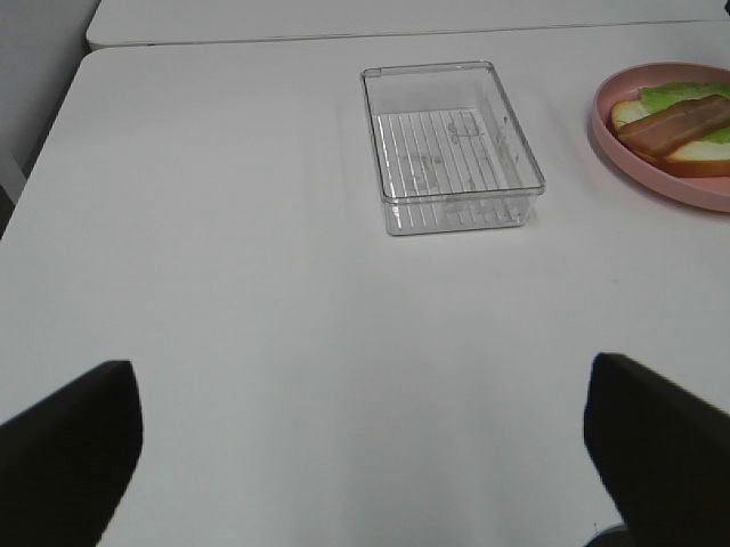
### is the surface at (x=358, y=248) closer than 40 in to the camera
yes

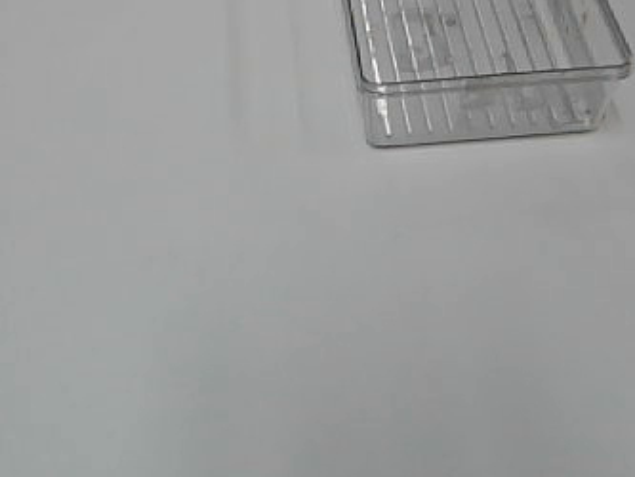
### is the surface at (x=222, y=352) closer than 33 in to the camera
yes

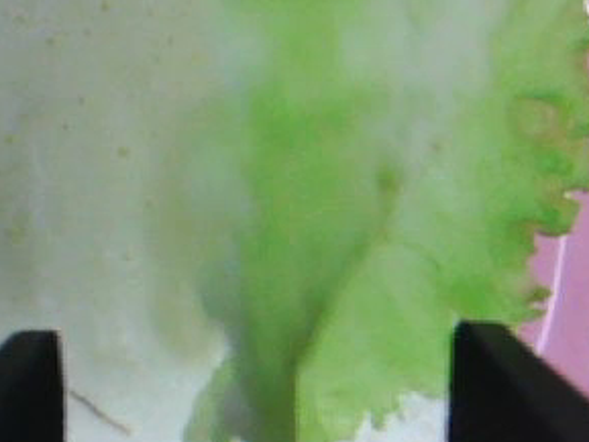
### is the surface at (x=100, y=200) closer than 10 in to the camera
yes

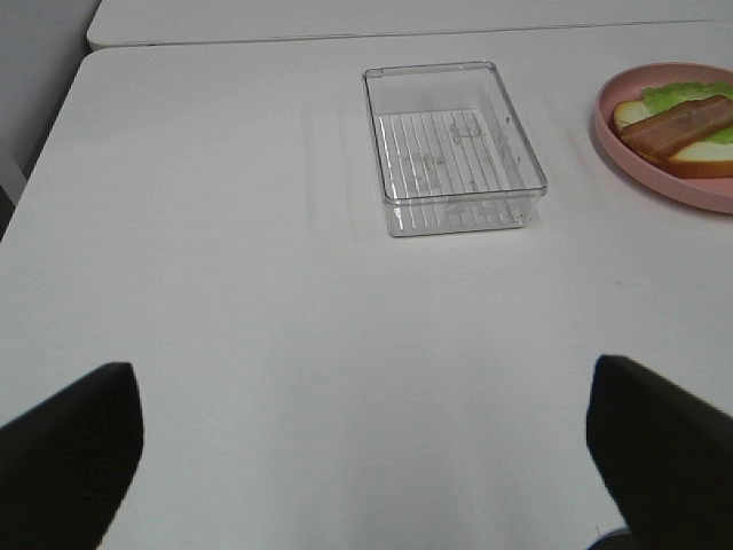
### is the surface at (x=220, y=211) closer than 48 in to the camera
yes

